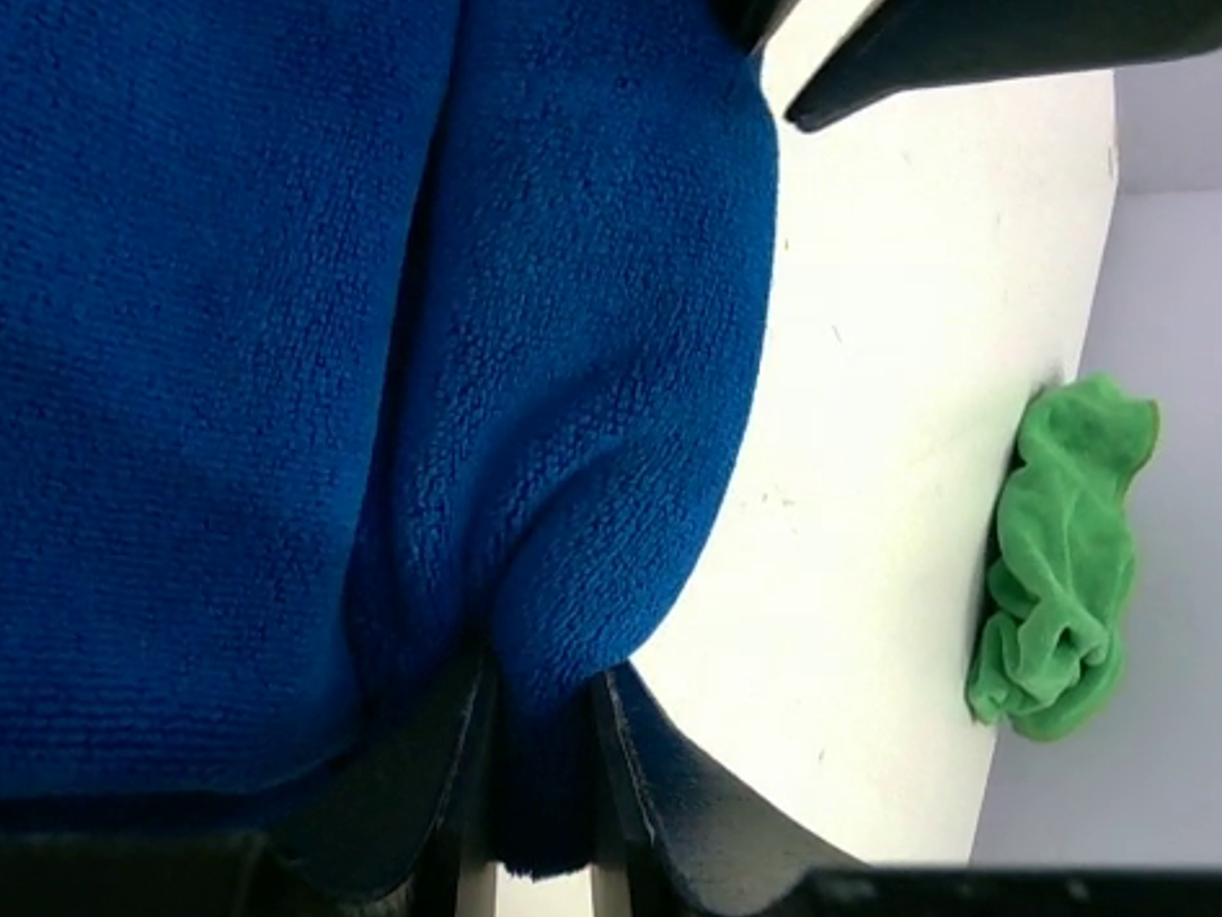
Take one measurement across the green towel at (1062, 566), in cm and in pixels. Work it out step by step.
True size: about 21.4 cm
Endpoints: (1035, 738), (1093, 378)
Apparent size = sqrt((1093 - 1035)^2 + (738 - 378)^2) = 365 px
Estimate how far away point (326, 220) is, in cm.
13.0
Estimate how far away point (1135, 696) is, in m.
0.628
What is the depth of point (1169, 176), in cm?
74.2
